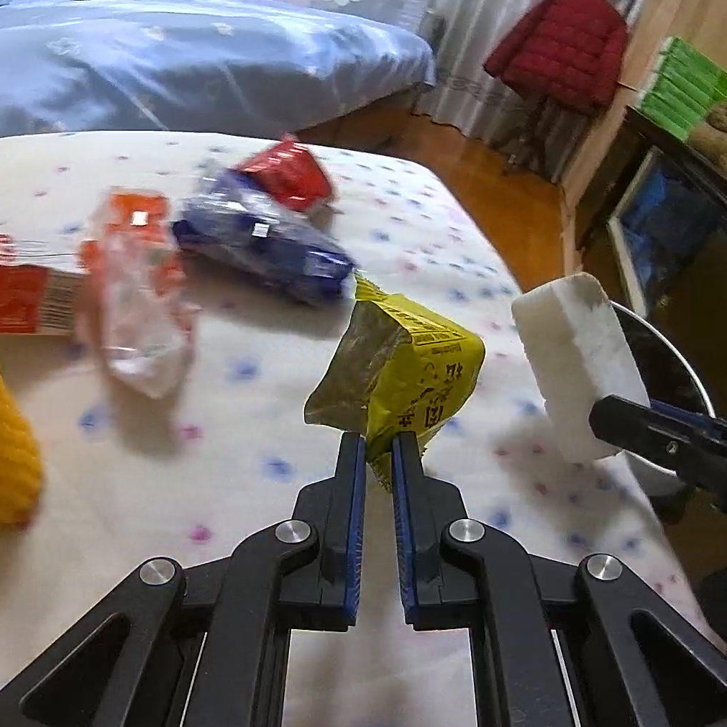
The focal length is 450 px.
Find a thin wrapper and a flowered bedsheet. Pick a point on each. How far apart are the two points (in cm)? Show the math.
Thin wrapper: pixel (405, 367), depth ≈ 12.4 cm
Flowered bedsheet: pixel (213, 462), depth ≈ 18.0 cm
Difference in the image plane ≈ 9.1 cm
Depth difference = 18.0 - 12.4 = 5.6 cm
Straight-line distance = √(difference in the image plane² + depth difference²) = √(9.1² + 5.6²) = 10.7 cm
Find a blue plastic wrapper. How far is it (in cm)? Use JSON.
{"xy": [229, 221], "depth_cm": 23.3}
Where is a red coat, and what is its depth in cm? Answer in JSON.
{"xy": [565, 49], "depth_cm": 188.9}
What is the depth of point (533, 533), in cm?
19.8
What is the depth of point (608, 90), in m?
1.825
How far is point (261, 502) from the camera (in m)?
0.173
